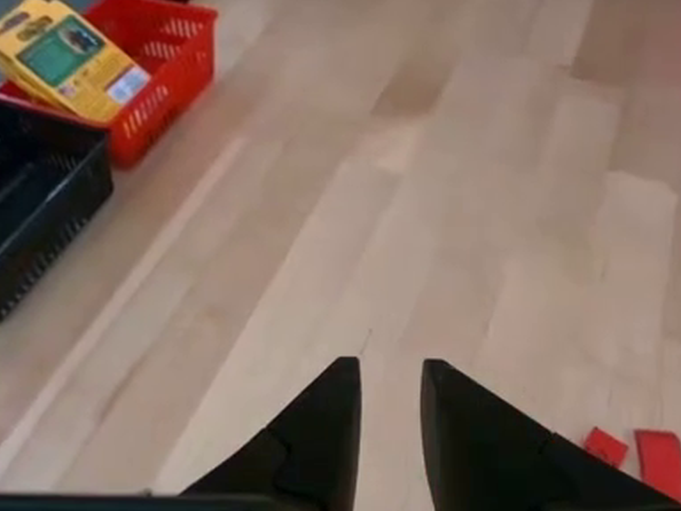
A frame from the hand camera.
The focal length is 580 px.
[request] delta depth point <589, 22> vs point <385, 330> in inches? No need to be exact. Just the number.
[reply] 7
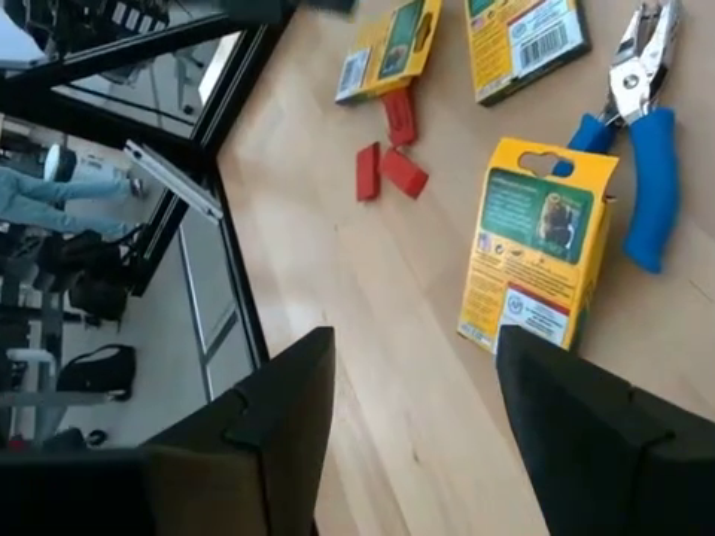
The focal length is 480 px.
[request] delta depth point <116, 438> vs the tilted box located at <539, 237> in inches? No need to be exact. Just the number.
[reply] 126
